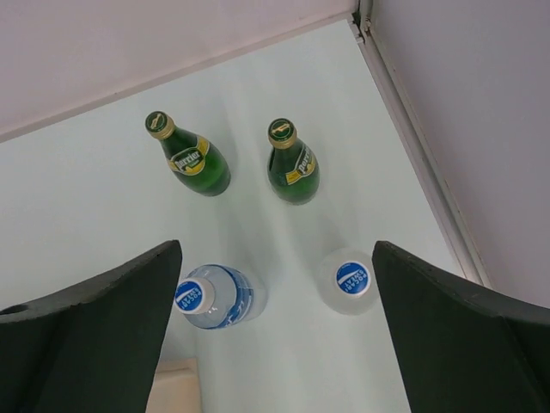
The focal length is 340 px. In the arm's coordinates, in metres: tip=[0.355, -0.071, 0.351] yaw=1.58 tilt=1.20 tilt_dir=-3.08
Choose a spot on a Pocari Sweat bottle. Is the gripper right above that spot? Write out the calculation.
Pocari Sweat bottle: pixel (216, 297)
Going straight down, the gripper lands at: (314, 293)
Gap right in the image ≈ -0.075 m
Gap up in the image ≈ -0.014 m
Image right, in the arm's axes = (cos(yaw), sin(yaw)) = (cos(1.58), sin(1.58)) = (-0.009, 1.000)
Image up, in the arm's axes = (-sin(yaw), cos(yaw)) = (-1.000, -0.009)
Move = gap right × image right + gap up × image up = -0.075 × (-0.009, 1.000) + (-0.014) × (-1.000, -0.009) = (0.015, -0.075) m
Target = tip + move = (0.355, -0.071) + (0.015, -0.075) = (0.370, -0.146) m
Length of the move = √(0.015² + (-0.075)²) = 0.076 m
Lined up (within 0.02 m)? 0.076 ≥ 0.02, so no
